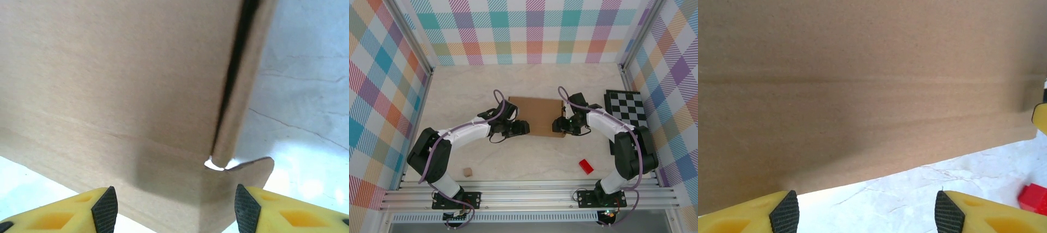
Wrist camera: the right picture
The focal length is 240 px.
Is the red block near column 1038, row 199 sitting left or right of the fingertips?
right

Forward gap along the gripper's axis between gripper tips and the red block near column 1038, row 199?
14.5 centimetres

